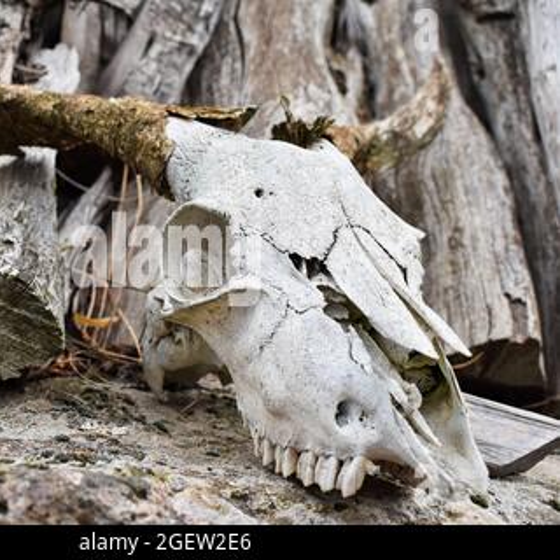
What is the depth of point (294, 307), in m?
1.020
